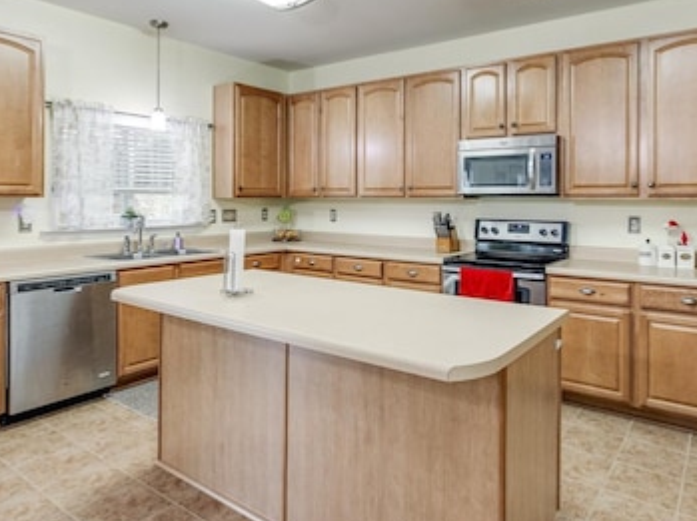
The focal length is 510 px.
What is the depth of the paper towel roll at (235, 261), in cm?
218.9
